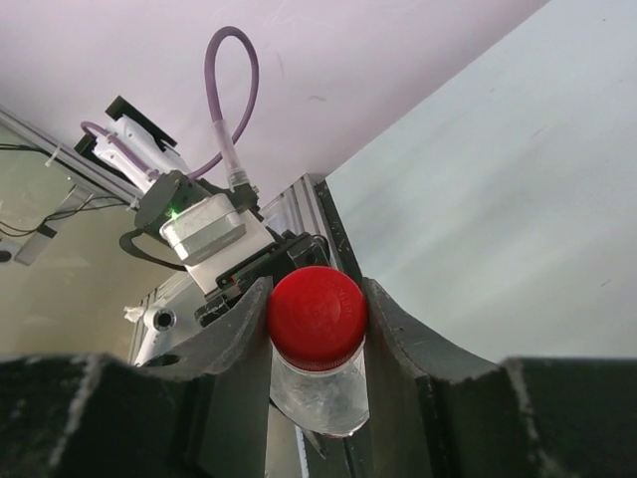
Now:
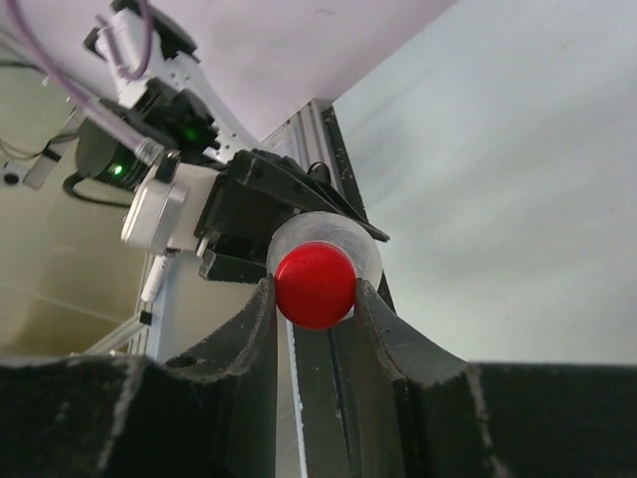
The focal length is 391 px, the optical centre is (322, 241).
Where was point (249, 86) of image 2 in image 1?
[245, 163]
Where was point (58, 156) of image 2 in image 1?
[53, 233]
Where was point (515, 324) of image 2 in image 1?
hidden
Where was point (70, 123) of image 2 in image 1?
[69, 201]
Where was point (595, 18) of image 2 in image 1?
[561, 109]
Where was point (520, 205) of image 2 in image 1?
[517, 277]
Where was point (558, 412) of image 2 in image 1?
on the gripper
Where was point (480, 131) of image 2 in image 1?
[471, 207]
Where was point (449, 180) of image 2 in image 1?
[446, 253]
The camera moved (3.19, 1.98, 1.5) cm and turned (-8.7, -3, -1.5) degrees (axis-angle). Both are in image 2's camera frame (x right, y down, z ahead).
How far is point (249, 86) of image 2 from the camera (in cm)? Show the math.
In image 1: (245, 163)
Lens distortion: small
Corrected for the turn = (245, 163) rotated by (8.7, 3, 1.5) degrees = (266, 98)
Shift in x = 266 - 249 = 17 px
Pixels from centre = 266 - 322 = -56 px
Depth = (focal length * move right - pixels from centre * move ahead) / shift = (391 * 3.19 - (-56) * 1.5) / 17 = (1247.29 - (-84)) / 17 = 1331.29 / 17 = 78.3 cm
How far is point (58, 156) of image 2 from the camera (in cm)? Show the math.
In image 1: (53, 233)
Lens distortion: small
Corrected for the turn = (53, 233) rotated by (8.7, 3, 1.5) degrees = (79, 168)
Shift in x = 79 - 58 = 21 px
Pixels from centre = 79 - 322 = -243 px
Depth = (focal length * move right - pixels from centre * move ahead) / shift = (391 * 3.19 - (-243) * 1.5) / 21 = (1247.29 - (-364.5)) / 21 = 1611.79 / 21 = 76.8 cm
